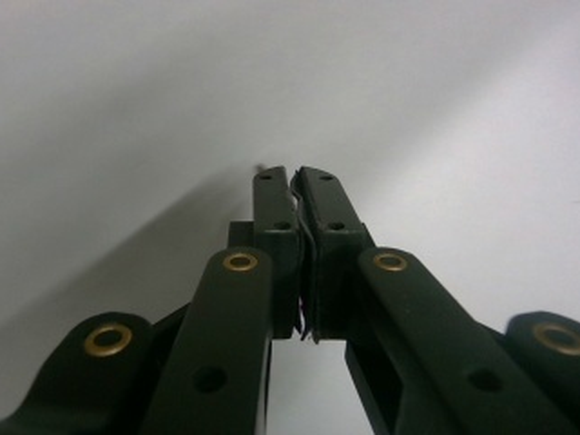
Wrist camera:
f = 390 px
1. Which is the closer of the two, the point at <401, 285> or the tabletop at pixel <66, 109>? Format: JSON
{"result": "point at <401, 285>"}
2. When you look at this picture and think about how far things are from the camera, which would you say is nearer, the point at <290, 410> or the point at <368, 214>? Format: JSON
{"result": "point at <290, 410>"}
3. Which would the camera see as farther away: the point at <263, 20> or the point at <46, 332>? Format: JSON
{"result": "point at <263, 20>"}
